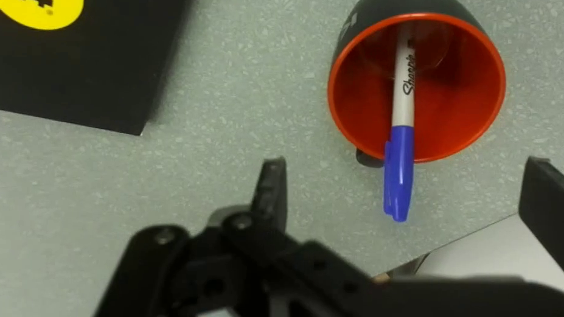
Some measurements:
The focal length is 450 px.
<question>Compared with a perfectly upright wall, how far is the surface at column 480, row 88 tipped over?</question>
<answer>5 deg</answer>
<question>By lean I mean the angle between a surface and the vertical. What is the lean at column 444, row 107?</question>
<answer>5 deg</answer>
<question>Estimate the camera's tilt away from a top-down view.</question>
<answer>40 deg</answer>
